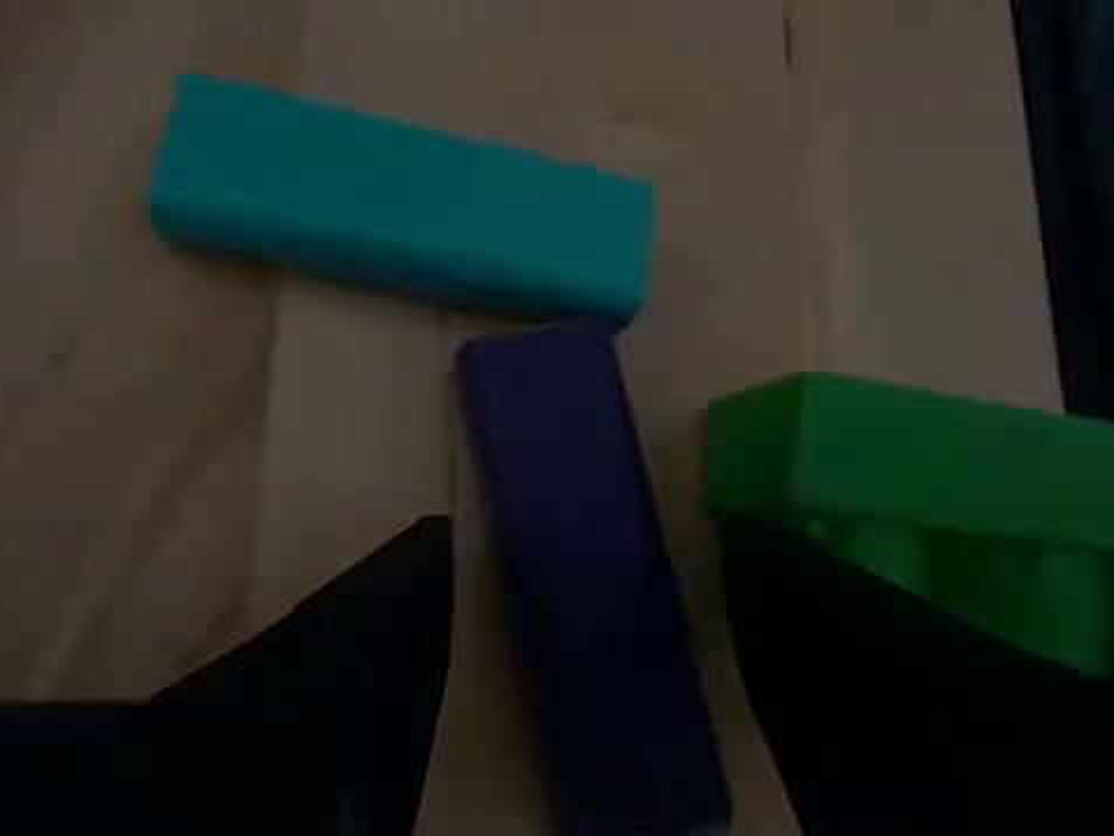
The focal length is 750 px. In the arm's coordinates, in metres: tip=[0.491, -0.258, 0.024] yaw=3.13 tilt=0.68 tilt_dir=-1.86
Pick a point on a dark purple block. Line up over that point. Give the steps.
Dark purple block: at (579, 591)
Spot straight below the gripper: (596, 555)
Gap right in the image ≈ -0.003 m
Gap up in the image ≈ -0.005 m
Image right, in the arm's axes = (cos(yaw), sin(yaw)) = (cos(3.13), sin(3.13)) = (-1.000, 0.012)
Image up, in the arm's axes = (-sin(yaw), cos(yaw)) = (-0.012, -1.000)
Move = gap right × image right + gap up × image up = -0.003 × (-1.000, 0.012) + (-0.005) × (-0.012, -1.000) = (0.003, 0.005) m
Target = tip + move = (0.491, -0.258) + (0.003, 0.005) = (0.494, -0.253) m
Length of the move = √(0.003² + 0.005²) = 0.006 m
Lined up before the move (within 0.02 m)? 0.006 < 0.02, so yes
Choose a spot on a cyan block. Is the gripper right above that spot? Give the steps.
Cyan block: at (407, 198)
Spot straight below the gripper: (596, 555)
Gap right in the image ≈ -0.031 m
Gap up in the image ≈ 0.053 m
Image right, in the arm's axes = (cos(yaw), sin(yaw)) = (cos(3.13), sin(3.13)) = (-1.000, 0.012)
Image up, in the arm's axes = (-sin(yaw), cos(yaw)) = (-0.012, -1.000)
Move = gap right × image right + gap up × image up = -0.031 × (-1.000, 0.012) + 0.053 × (-0.012, -1.000) = (0.030, -0.053) m
Target = tip + move = (0.491, -0.258) + (0.030, -0.053) = (0.521, -0.311) m
Length of the move = √(0.030² + (-0.053)²) = 0.061 m
Lined up (within 0.02 m)? 0.061 ≥ 0.02, so no
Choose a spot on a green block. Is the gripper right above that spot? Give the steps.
Green block: at (941, 486)
Spot straight below the gripper: (596, 555)
Gap right in the image ≈ 0.044 m
Gap up in the image ≈ 0.008 m
Image right, in the arm's axes = (cos(yaw), sin(yaw)) = (cos(3.13), sin(3.13)) = (-1.000, 0.012)
Image up, in the arm's axes = (-sin(yaw), cos(yaw)) = (-0.012, -1.000)
Move = gap right × image right + gap up × image up = 0.044 × (-1.000, 0.012) + 0.008 × (-0.012, -1.000) = (-0.044, -0.007) m
Target = tip + move = (0.491, -0.258) + (-0.044, -0.007) = (0.447, -0.265) m
Length of the move = √((-0.044)² + (-0.007)²) = 0.045 m
Lined up (within 0.02 m)? 0.045 ≥ 0.02, so no
